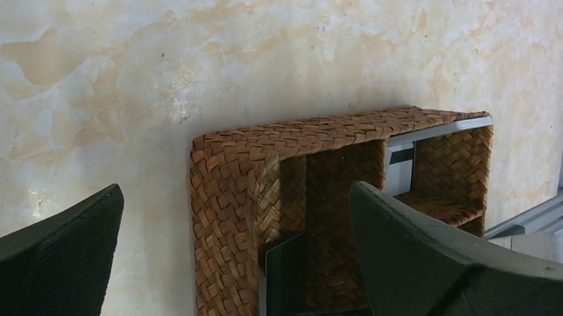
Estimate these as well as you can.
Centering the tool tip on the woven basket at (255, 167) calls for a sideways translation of 0.4 inches right.
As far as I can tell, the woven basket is 7.8 inches from the camera.
